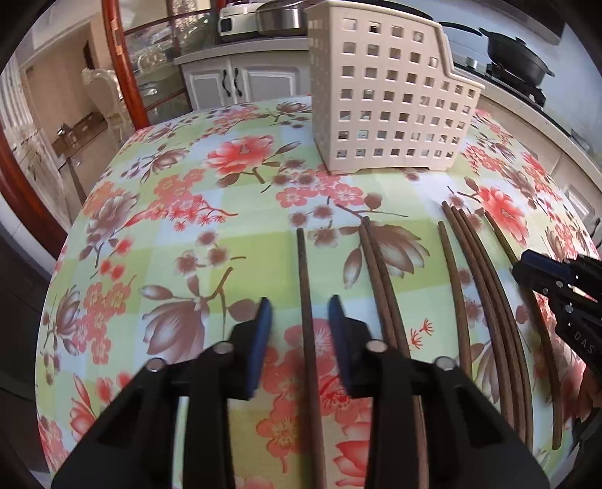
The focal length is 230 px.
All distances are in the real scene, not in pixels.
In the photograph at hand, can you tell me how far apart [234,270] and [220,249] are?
2.2 cm

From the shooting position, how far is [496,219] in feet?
0.550

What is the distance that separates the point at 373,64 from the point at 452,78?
72 millimetres

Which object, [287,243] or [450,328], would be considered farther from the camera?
[287,243]

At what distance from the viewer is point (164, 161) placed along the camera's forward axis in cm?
23.8

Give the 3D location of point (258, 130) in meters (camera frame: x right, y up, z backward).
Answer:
(-0.052, 0.146, -0.260)

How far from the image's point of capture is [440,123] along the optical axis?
6.15 inches

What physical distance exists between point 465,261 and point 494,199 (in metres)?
0.116

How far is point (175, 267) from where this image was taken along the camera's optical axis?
0.151m

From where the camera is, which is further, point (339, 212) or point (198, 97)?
point (198, 97)

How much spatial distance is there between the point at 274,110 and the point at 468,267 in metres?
0.315

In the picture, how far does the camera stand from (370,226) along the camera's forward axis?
6.45 inches

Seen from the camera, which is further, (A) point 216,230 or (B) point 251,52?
(B) point 251,52

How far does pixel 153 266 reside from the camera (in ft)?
0.497

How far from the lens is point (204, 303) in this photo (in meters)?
0.135

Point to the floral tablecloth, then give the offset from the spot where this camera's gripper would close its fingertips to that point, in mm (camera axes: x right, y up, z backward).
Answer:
[169,232], offset (-108, 47, -40)

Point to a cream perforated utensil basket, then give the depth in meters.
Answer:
(383, 94), 0.137 meters

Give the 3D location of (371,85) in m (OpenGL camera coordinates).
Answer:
(0.051, 0.115, -0.130)

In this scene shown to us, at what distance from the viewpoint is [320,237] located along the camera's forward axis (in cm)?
16.1
